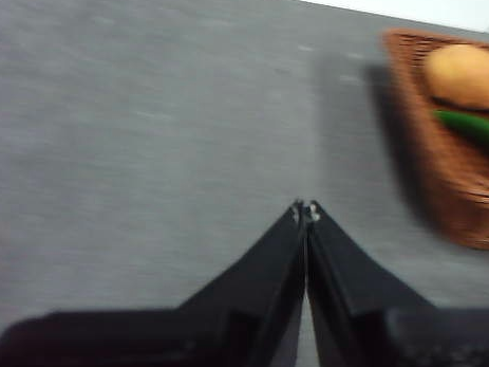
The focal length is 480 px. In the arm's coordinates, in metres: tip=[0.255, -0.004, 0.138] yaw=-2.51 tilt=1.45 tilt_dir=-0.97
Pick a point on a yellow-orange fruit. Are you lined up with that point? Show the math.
Yellow-orange fruit: pixel (472, 75)
Spot straight below the gripper: below the image
Error right in the image ~ 0.177 m
Error up in the image ~ 0.323 m
Image right, in the arm's axes = (cos(yaw), sin(yaw)) = (cos(-2.51), sin(-2.51)) = (-0.807, -0.590)
Image up, in the arm's axes = (-sin(yaw), cos(yaw)) = (0.590, -0.807)
Move = error right * image right + error up * image up = 0.177 * (-0.807, -0.590) + 0.323 * (0.590, -0.807) = (0.048, -0.365) m
New position = tip + move = (0.255, -0.004) + (0.048, -0.365) = (0.303, -0.369) m
Distance to move = sqrt(0.048**2 + (-0.365)**2) = 0.368 m
Lined up (within 0.02 m)? 0.368 >= 0.02, so no
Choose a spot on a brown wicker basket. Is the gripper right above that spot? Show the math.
Brown wicker basket: pixel (456, 172)
Spot straight below the gripper: below the image
Error right in the image ~ 0.106 m
Error up in the image ~ 0.136 m
Image right, in the arm's axes = (cos(yaw), sin(yaw)) = (cos(-2.51), sin(-2.51)) = (-0.807, -0.590)
Image up, in the arm's axes = (-sin(yaw), cos(yaw)) = (0.590, -0.807)
Move = error right * image right + error up * image up = 0.106 * (-0.807, -0.590) + 0.136 * (0.590, -0.807) = (-0.005, -0.172) m
New position = tip + move = (0.255, -0.004) + (-0.005, -0.172) = (0.250, -0.176) m
Distance to move = sqrt((-0.005)**2 + (-0.172)**2) = 0.172 m
Lined up (within 0.02 m)? 0.172 >= 0.02, so no
